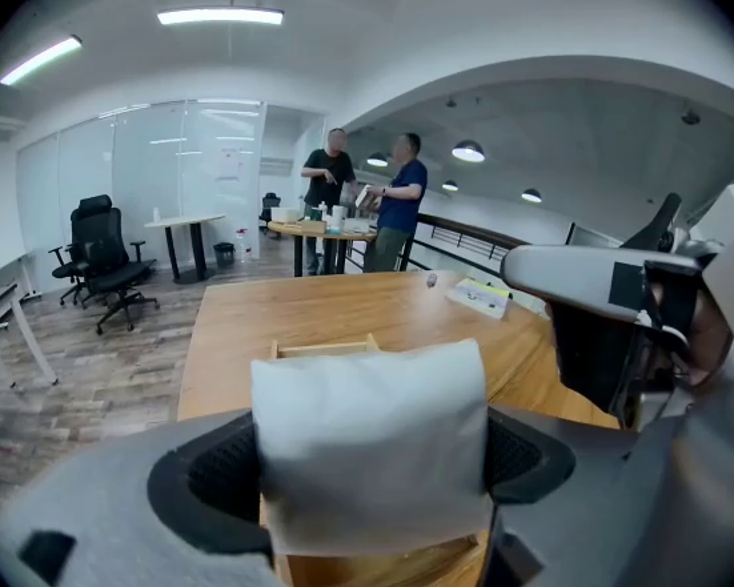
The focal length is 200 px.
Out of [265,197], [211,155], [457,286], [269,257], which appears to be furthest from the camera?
[265,197]

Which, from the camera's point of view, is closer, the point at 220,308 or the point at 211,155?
the point at 220,308

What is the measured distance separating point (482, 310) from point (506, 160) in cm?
610.3

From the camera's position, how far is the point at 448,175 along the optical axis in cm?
579.0

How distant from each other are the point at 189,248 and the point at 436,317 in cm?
339.6

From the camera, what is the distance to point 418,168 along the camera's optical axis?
1388mm

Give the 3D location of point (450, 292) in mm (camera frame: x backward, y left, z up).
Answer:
(-617, -268, 7)

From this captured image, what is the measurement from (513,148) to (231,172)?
18.785ft

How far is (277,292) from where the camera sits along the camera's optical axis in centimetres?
48.6

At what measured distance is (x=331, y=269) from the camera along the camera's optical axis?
7.298 ft

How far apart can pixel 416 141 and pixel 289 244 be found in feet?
11.576

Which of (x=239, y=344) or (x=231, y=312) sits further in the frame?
(x=231, y=312)

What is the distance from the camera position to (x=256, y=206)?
2692mm

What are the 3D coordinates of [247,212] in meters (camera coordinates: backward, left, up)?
(-2.656, 1.758, 1.220)

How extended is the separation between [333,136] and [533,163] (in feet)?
17.107

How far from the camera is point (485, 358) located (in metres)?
0.350

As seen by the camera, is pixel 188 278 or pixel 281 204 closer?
pixel 188 278

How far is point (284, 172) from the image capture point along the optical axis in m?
4.683

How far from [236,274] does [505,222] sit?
23.051ft

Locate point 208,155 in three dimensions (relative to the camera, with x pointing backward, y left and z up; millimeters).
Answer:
(-2055, 2133, 1918)

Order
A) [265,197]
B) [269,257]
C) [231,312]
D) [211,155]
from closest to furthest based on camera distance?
[231,312] → [211,155] → [269,257] → [265,197]

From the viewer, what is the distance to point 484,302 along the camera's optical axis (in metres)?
0.580

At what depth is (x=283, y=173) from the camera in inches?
184.39
